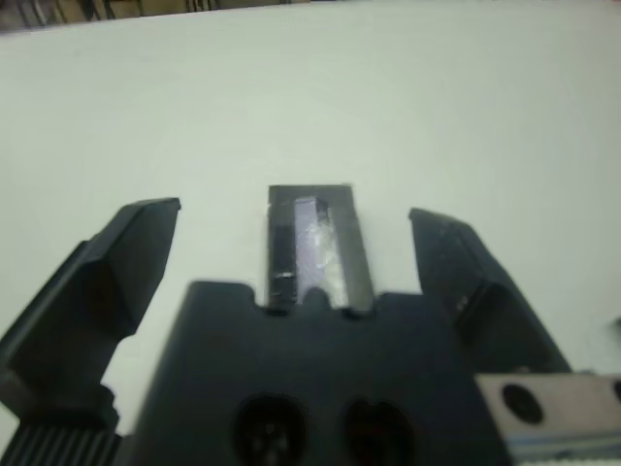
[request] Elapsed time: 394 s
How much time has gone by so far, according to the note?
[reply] The elapsed time is 394 seconds.
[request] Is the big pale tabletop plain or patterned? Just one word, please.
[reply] Plain
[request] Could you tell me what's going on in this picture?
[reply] A dark gripper reaches in from the bottom of the view over a white surface. Between its two fingers lies a small dark rectangular object with a lighter strip down its middle. The image is rather blurry, and a bit of background shows along the top edge.
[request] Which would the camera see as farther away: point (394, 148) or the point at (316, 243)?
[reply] Between point (394, 148) and the point at (316, 243), the object deeper in the scene is point (394, 148).
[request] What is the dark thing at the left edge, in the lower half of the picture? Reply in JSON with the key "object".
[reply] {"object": "gripper finger"}
